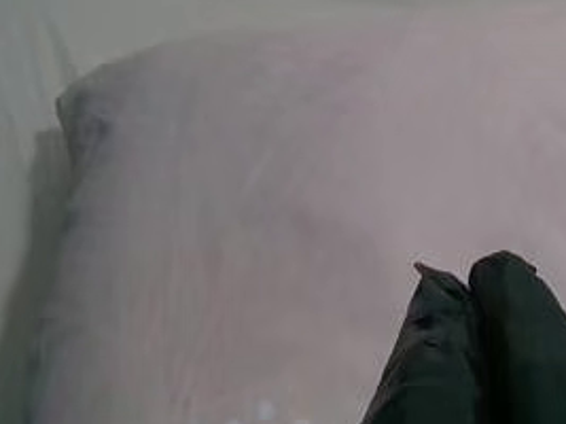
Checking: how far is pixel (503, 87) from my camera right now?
~40.6 centimeters
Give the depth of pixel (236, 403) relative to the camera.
~30.1 centimeters
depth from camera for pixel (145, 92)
~46.4 centimeters
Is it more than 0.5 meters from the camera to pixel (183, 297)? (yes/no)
No
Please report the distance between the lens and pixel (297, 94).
~41.5 centimeters
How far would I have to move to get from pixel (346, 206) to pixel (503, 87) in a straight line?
~11.0 centimeters
